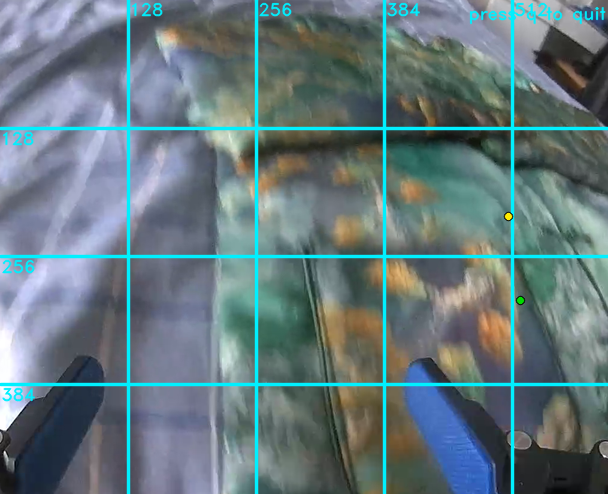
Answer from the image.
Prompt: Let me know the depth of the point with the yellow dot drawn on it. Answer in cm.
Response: 24

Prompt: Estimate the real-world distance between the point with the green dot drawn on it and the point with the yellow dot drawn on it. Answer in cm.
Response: 7

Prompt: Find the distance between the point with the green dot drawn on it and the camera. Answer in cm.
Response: 19

